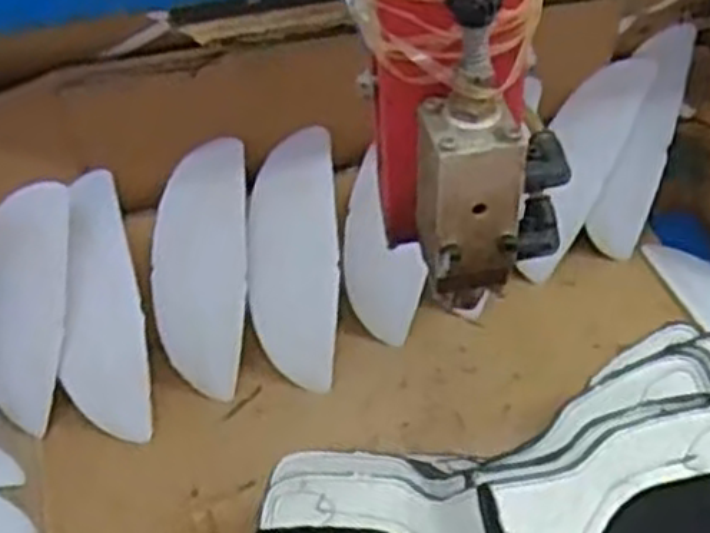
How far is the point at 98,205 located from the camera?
2.329 ft

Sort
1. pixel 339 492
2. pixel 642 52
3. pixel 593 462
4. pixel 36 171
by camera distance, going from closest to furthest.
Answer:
pixel 593 462 < pixel 339 492 < pixel 36 171 < pixel 642 52

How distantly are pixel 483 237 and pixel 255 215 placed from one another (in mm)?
356

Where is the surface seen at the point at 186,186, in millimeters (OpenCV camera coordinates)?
(-120, -57, 730)

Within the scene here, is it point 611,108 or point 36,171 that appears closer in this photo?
point 36,171

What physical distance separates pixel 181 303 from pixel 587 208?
333 mm

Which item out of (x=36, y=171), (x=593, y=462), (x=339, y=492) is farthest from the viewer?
(x=36, y=171)

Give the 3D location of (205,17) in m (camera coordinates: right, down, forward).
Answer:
(-0.085, -0.142, 0.581)

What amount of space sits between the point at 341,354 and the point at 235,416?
3.75 inches

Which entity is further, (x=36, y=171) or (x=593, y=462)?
(x=36, y=171)

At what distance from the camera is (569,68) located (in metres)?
0.74

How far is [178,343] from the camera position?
0.77m

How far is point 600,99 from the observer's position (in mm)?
783

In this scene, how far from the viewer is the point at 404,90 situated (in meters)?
0.40

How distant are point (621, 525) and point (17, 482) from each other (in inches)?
17.25

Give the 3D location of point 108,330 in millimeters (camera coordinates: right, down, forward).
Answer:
(-177, 46, 734)

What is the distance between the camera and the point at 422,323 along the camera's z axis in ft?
2.70

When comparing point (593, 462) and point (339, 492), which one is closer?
point (593, 462)

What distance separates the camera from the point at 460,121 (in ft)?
1.24

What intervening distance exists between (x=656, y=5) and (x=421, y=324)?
30.4cm

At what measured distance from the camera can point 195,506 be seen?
706 mm

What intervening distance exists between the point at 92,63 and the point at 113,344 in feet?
0.66

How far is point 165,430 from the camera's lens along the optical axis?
0.76 m
